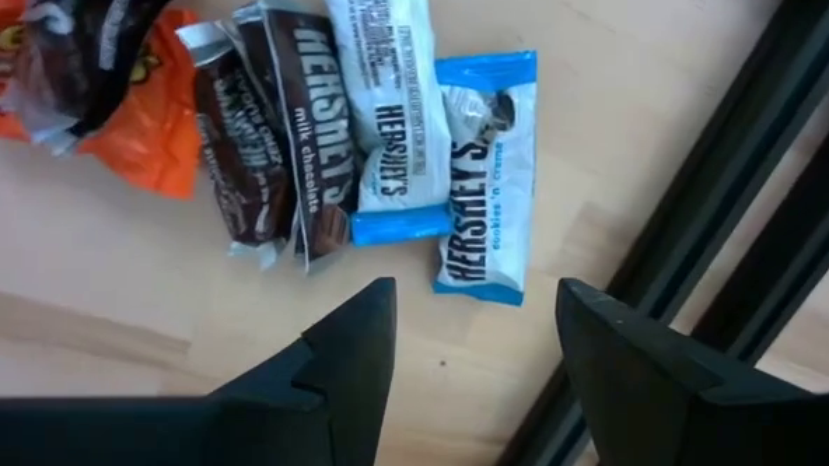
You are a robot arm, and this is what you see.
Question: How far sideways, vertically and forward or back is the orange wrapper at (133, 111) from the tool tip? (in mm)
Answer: 97 mm left, 42 mm up, 32 mm forward

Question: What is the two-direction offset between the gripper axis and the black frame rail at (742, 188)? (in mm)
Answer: 98 mm right, 11 mm up

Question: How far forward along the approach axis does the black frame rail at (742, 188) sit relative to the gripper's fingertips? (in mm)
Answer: 63 mm

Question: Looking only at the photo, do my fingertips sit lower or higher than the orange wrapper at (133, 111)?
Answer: lower

